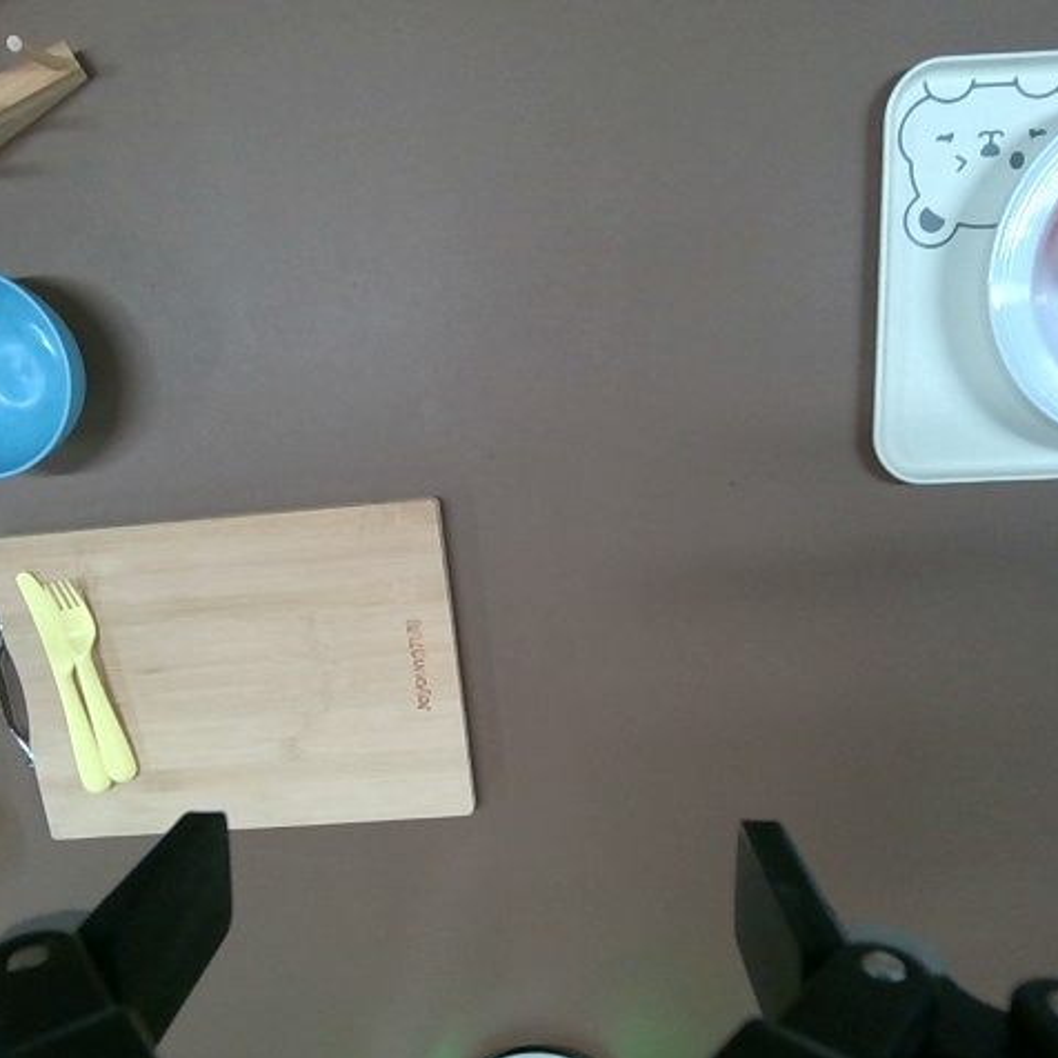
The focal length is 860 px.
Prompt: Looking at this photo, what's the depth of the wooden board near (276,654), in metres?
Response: Roughly 0.621 metres.

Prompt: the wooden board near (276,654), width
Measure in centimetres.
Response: Roughly 32.4 centimetres.

